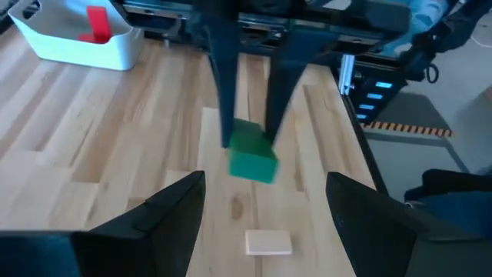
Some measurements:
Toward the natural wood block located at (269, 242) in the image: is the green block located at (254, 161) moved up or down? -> down
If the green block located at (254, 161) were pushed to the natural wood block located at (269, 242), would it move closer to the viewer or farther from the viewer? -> farther
